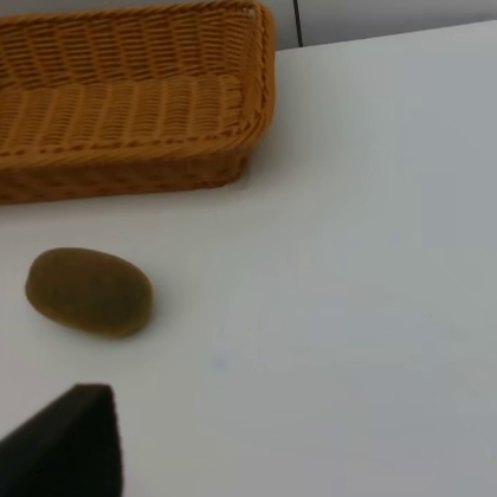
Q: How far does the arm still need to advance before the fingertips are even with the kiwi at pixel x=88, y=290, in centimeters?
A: 28.6
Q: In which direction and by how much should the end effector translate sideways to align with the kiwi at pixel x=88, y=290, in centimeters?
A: 15.7 to the left
